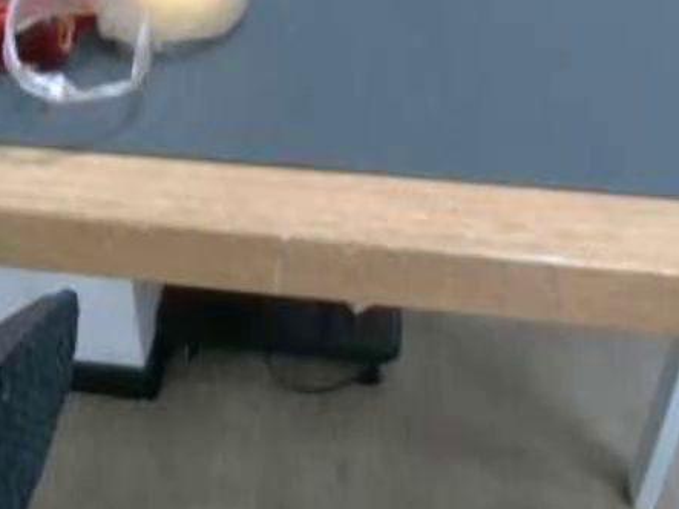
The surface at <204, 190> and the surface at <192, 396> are 0.967 m apart.
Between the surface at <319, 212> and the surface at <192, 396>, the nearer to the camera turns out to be the surface at <319, 212>.
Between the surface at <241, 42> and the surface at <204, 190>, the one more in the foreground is the surface at <204, 190>.
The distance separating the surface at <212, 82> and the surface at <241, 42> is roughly 0.036 m.
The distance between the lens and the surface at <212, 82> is 0.334 m.
